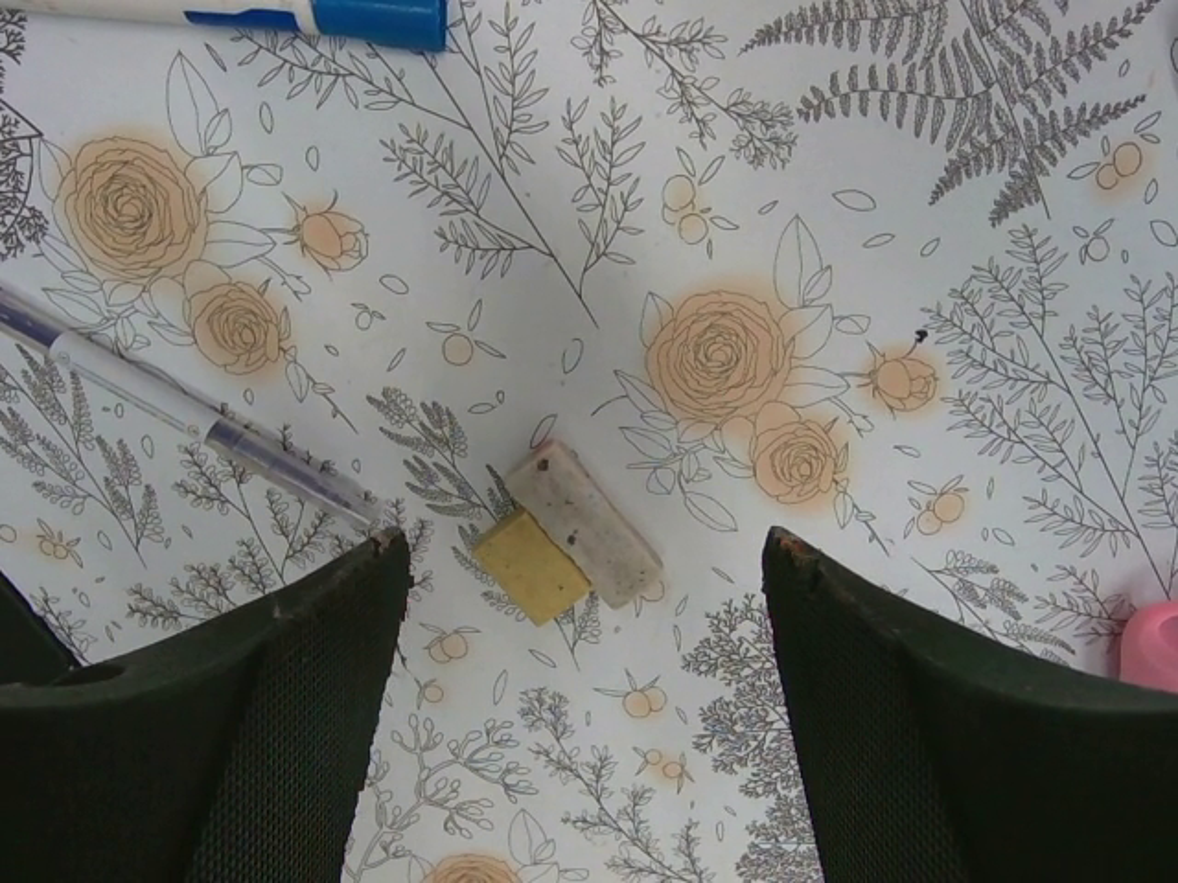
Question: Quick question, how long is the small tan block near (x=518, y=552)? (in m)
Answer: My estimate is 0.033m.

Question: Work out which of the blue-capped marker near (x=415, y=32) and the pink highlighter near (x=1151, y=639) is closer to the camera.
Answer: the blue-capped marker

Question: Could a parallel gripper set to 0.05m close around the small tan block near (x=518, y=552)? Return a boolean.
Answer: true

